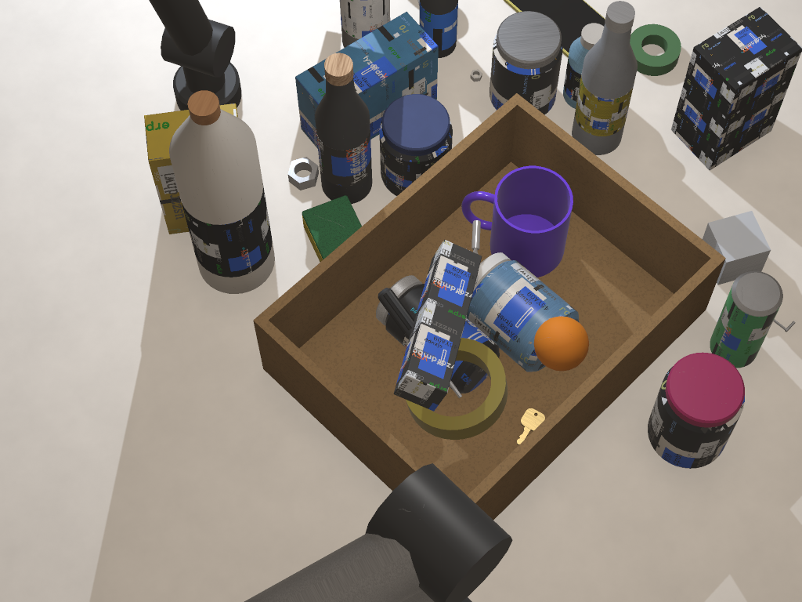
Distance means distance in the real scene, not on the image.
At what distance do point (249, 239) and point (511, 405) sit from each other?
0.336 m

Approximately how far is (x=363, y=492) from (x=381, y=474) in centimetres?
3.0

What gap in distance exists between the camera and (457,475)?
1.591 meters

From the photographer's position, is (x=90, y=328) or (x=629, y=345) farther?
(x=90, y=328)

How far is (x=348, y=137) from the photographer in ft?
5.338

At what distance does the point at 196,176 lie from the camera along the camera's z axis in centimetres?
148.6

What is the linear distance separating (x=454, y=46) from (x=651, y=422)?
55.0cm

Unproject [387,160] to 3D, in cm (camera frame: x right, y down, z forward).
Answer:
(-1.6, -15.9, 169.6)

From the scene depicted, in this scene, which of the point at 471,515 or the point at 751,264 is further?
the point at 751,264

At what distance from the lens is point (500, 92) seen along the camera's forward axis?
176.4 centimetres

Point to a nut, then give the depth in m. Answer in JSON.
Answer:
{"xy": [301, 166], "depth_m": 1.764}

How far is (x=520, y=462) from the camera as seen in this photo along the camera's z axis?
1482 millimetres

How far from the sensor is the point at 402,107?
5.511 ft

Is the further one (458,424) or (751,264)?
(751,264)

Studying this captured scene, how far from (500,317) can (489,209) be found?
19.1 centimetres

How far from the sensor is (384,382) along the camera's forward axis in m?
1.641

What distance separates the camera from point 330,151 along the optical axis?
1.655m

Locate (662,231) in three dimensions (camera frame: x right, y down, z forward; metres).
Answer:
(0.282, -0.075, 1.615)
